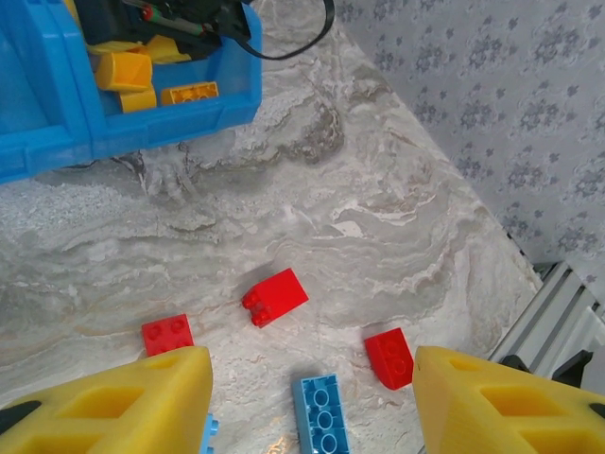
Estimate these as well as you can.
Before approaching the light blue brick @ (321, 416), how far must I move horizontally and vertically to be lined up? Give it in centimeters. 0.9cm right / 18.6cm down
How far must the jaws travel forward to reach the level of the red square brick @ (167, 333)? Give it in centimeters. 13.7cm
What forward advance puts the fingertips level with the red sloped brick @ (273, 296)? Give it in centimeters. 17.5cm
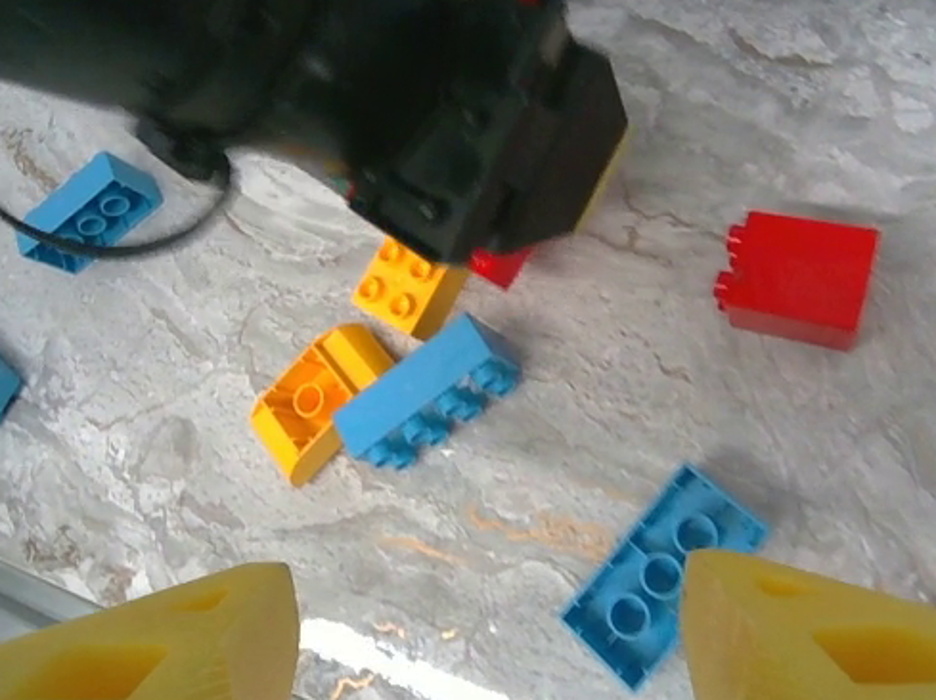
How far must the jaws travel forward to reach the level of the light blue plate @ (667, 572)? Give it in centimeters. 10.2cm
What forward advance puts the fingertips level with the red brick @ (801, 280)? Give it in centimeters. 13.5cm
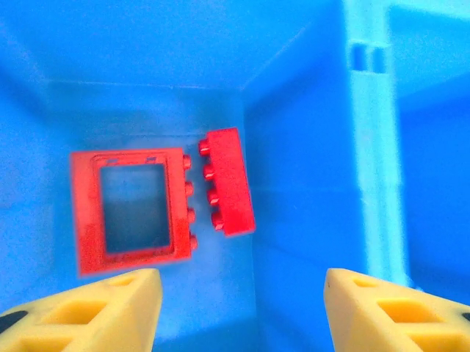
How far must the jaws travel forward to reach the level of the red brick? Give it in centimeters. 8.8cm
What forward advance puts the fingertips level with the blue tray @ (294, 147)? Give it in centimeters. 7.5cm
